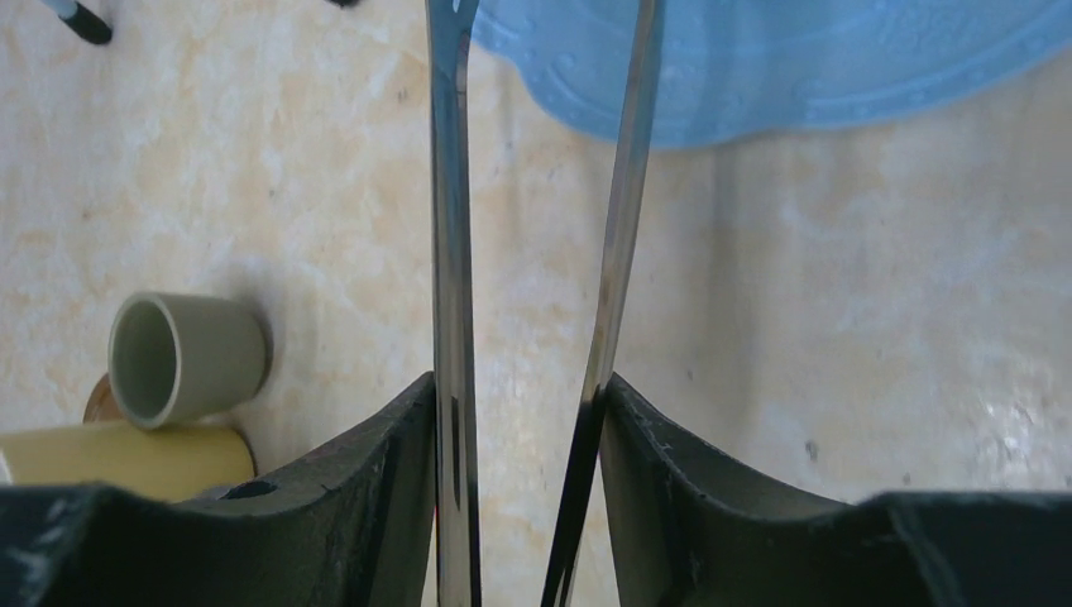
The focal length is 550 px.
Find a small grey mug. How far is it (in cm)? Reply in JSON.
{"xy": [187, 348], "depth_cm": 25.0}
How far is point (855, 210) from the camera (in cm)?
16.7
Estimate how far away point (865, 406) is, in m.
0.17
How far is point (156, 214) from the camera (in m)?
0.35
